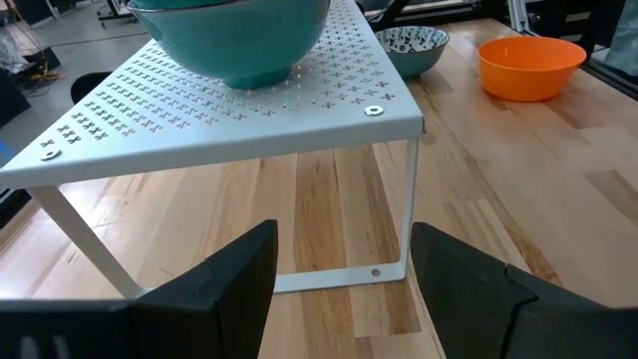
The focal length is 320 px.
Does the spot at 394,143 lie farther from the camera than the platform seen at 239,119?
Yes.

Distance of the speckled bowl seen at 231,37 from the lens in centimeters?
15.4 cm.

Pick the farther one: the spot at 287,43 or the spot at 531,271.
The spot at 531,271.

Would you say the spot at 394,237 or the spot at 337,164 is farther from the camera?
The spot at 337,164.

